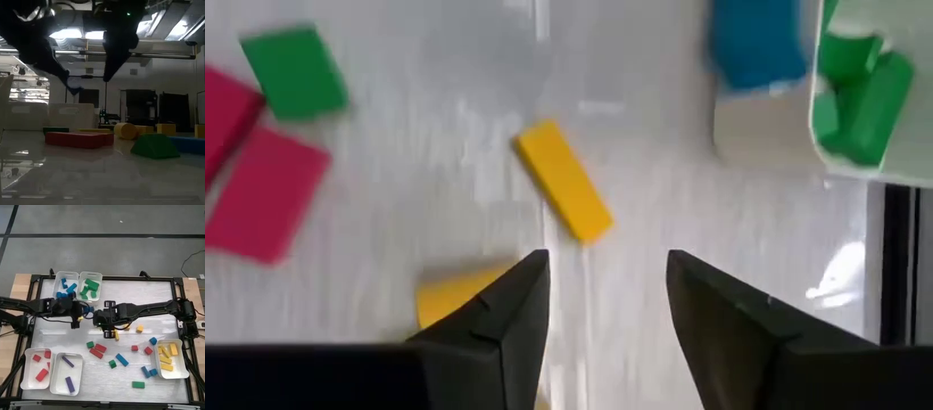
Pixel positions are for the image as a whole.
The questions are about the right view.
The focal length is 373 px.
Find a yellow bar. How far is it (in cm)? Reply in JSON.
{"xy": [564, 183], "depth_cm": 21.6}
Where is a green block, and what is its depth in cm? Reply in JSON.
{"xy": [294, 73], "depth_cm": 16.8}
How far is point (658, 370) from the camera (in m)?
0.259
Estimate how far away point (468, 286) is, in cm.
19.5
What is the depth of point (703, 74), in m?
0.261
